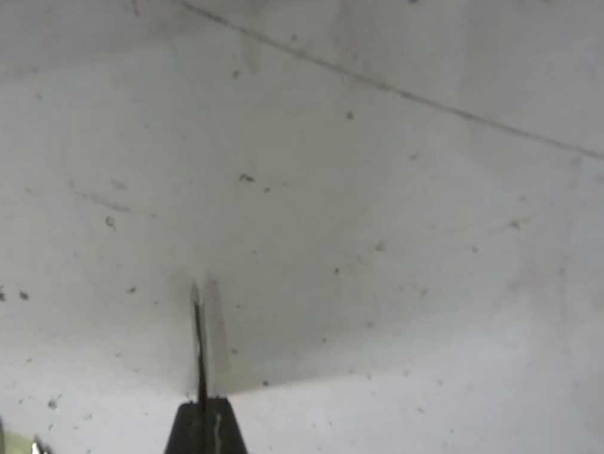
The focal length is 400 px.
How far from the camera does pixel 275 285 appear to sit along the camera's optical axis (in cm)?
9.3

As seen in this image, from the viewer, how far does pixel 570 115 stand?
8.4 cm

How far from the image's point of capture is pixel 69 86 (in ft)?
0.227

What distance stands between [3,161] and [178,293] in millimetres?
48

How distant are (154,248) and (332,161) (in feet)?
0.138

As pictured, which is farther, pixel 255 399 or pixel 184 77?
pixel 255 399

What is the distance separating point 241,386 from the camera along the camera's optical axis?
10.5cm

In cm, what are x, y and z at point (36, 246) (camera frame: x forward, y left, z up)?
(8.3, 6.2, -0.5)

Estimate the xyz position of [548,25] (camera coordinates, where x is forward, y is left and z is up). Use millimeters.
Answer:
(77, -39, 31)

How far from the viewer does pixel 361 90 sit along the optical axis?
0.077 metres

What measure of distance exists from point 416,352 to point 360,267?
25 mm

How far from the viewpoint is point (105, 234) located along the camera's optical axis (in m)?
0.083

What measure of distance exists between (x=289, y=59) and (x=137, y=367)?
0.079 m

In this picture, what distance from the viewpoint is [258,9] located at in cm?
6.9

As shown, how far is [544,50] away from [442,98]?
0.054ft

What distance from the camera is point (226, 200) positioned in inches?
3.28

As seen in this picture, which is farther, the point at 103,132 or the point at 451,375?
the point at 451,375

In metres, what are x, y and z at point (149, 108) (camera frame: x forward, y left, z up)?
(0.073, 0.030, 0.022)

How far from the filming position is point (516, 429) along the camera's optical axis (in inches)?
4.56

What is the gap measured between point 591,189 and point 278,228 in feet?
0.189

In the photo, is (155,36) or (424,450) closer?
(155,36)
